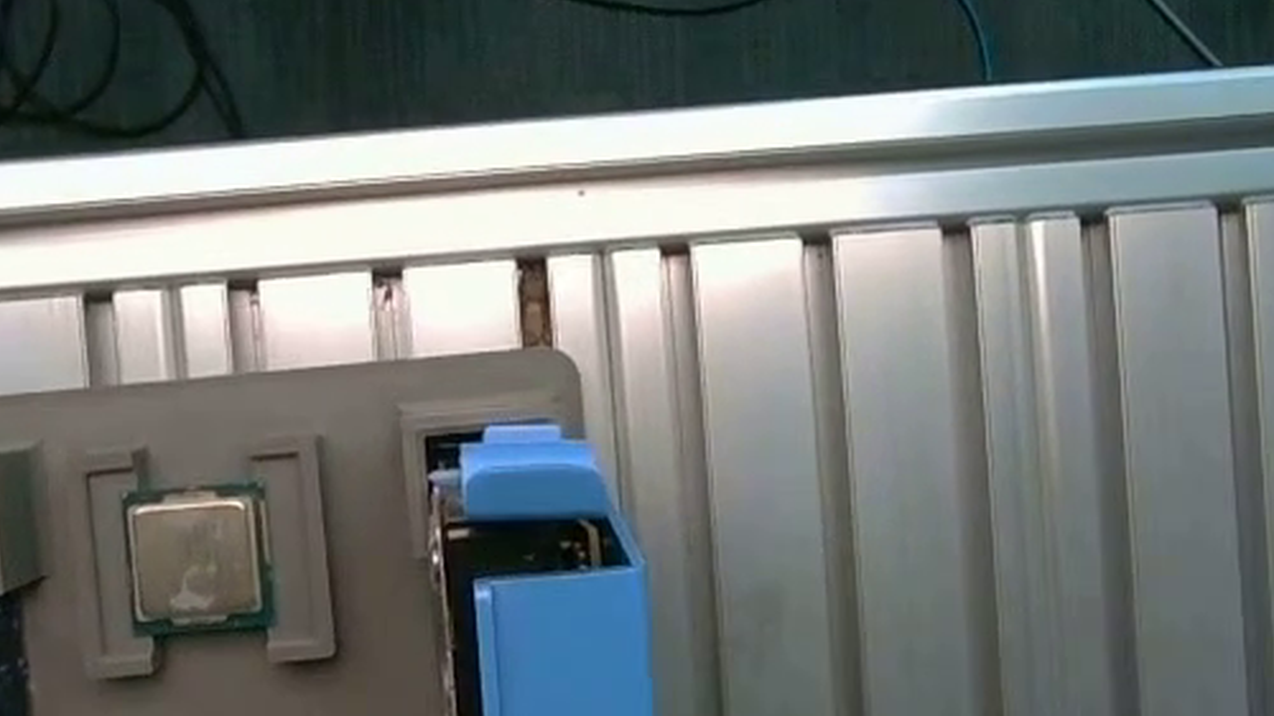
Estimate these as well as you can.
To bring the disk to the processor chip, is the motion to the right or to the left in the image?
left

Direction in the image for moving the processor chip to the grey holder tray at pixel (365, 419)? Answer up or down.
up

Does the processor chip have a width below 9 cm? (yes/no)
yes

